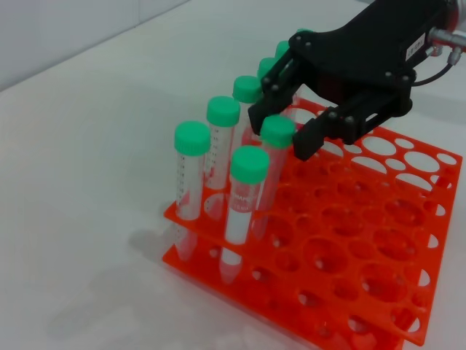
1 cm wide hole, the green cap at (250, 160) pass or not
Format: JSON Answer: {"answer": false}
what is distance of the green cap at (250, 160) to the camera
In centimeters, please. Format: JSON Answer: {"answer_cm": 23.5}
